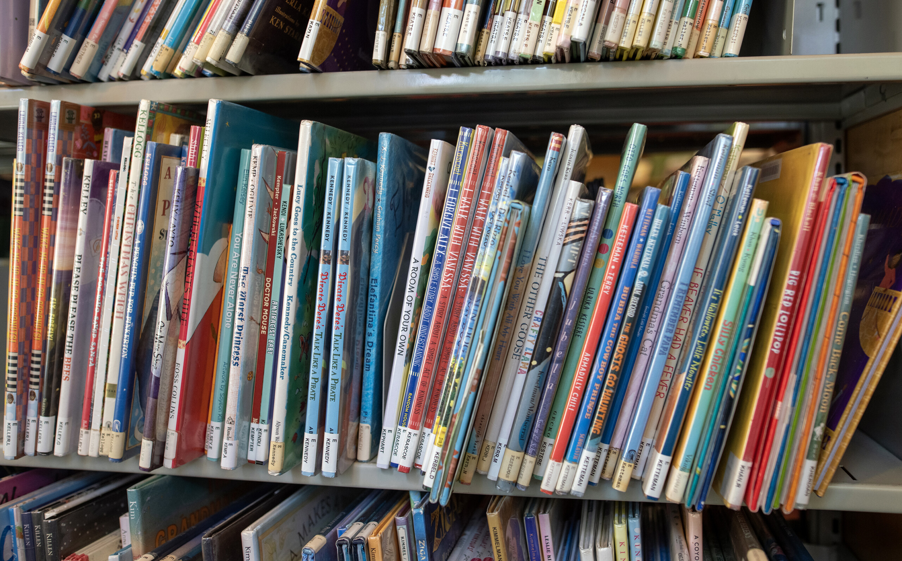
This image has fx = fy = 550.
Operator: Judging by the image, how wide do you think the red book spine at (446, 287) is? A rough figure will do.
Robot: Roughly 1 cm.
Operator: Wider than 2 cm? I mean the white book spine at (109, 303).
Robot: No.
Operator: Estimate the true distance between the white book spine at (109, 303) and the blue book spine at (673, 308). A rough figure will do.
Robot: Roughly 47 cm.
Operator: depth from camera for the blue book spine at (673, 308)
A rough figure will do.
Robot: Roughly 42 cm.
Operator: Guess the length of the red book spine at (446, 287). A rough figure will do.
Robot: Roughly 29 cm.
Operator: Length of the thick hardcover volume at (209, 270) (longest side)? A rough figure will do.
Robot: Roughly 31 cm.
